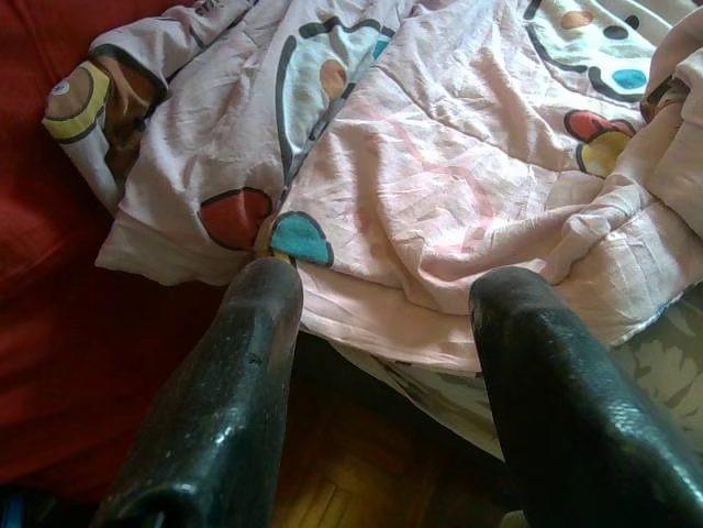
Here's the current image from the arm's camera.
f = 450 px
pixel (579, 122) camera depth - 36.9 centimetres
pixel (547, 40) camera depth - 44.5 centimetres
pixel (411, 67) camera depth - 38.7 centimetres
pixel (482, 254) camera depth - 31.0 centimetres
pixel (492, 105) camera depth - 39.2 centimetres
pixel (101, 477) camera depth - 52.4 centimetres
